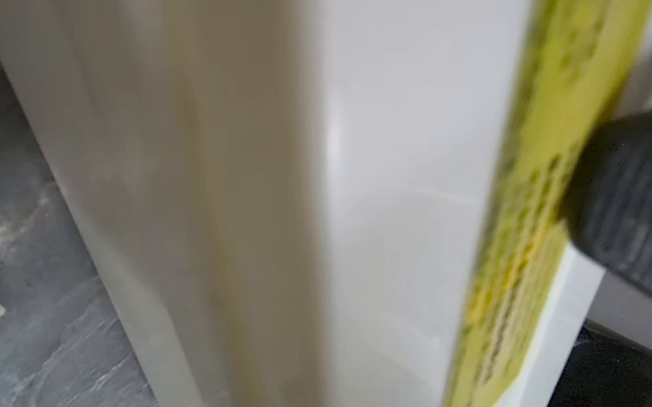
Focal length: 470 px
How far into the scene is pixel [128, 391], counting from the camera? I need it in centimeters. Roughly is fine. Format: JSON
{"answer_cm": 13}
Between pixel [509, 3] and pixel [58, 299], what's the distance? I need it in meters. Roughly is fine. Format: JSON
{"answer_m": 0.11}
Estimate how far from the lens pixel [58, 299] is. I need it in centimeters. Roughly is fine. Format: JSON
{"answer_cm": 11}
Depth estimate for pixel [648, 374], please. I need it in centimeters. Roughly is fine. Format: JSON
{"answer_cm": 22}
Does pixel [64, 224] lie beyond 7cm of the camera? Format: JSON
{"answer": true}
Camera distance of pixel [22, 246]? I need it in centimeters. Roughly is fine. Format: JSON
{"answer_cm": 10}
